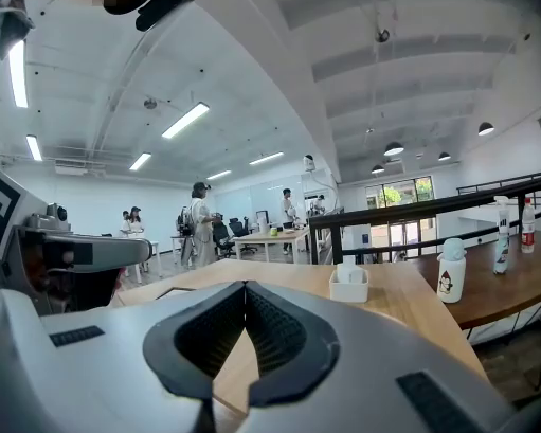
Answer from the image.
Operator: Identify the one closer to the camera: the white tissue holder @ 348,288 or the surface at 125,84.
Robot: The white tissue holder @ 348,288.
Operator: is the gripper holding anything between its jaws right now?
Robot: no, it's empty
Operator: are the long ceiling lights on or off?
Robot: they're on
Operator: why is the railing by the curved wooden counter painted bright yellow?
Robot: it's not yellow, it's black
Operator: What's the front-to-back distance from the surface at 157,137 to the surface at 259,161, relative to the camera in cm? No need to be exact.
Robot: Around 185 centimetres.
